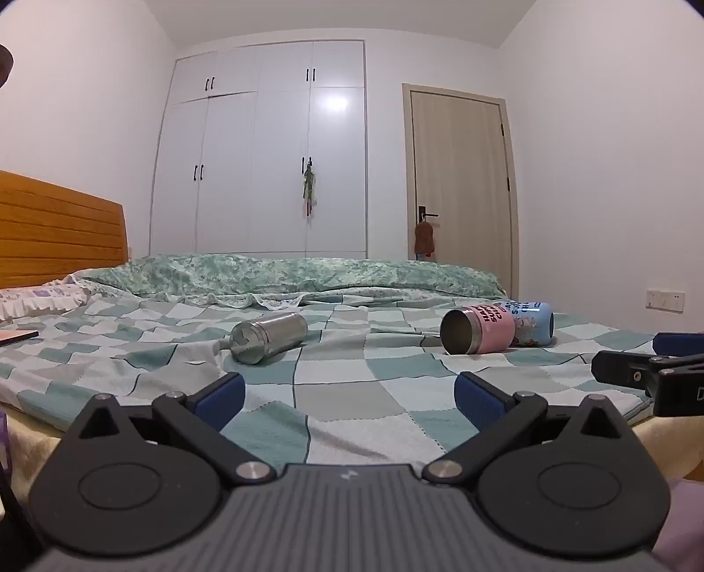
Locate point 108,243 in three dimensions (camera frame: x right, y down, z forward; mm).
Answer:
(-1492, -307, 1607)

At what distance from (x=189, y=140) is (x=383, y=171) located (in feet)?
5.190

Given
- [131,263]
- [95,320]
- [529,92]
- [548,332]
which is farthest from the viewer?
[529,92]

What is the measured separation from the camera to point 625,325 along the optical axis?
1279 mm

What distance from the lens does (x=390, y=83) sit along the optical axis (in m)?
2.262

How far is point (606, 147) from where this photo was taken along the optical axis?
129.1 cm

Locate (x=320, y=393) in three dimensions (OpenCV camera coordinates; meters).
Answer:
(-0.032, 0.107, 0.342)

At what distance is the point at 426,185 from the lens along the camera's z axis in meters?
2.329

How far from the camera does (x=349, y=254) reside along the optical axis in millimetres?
2335

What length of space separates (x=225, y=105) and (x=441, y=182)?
1.844 meters

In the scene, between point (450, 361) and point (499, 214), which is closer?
point (450, 361)

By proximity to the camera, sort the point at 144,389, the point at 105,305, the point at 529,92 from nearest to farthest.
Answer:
the point at 144,389, the point at 105,305, the point at 529,92

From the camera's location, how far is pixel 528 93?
1973 mm

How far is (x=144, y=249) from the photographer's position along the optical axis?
7.194 ft

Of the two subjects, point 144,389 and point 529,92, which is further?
point 529,92

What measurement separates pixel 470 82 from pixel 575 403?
2.914 m

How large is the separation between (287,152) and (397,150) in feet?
2.695

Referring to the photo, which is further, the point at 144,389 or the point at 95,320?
the point at 95,320

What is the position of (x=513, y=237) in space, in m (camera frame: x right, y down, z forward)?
(1.298, -0.452, 2.385)

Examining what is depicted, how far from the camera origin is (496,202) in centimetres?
236.0

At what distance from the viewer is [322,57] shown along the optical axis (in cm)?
222.0

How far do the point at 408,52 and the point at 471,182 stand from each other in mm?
1292

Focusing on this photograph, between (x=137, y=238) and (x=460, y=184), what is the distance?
2.499 metres
